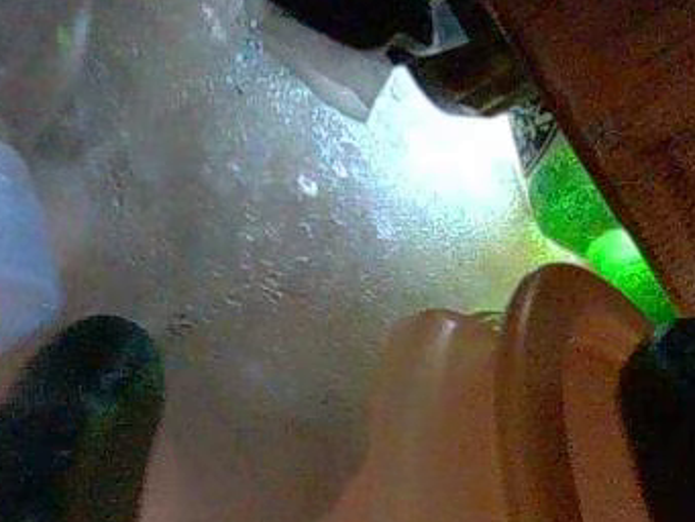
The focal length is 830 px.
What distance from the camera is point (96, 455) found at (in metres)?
0.069

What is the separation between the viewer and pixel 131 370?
0.275 ft

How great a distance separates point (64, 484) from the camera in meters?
0.064

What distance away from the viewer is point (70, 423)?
6.9 cm

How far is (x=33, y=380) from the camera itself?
0.079 m

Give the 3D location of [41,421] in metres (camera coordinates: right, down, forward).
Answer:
(-0.026, 0.014, 0.069)

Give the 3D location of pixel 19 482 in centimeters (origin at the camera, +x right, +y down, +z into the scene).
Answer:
(-2.6, 1.7, 6.3)

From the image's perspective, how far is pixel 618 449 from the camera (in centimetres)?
11.0

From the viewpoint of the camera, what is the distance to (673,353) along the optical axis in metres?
0.090

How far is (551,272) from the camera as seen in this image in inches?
4.93
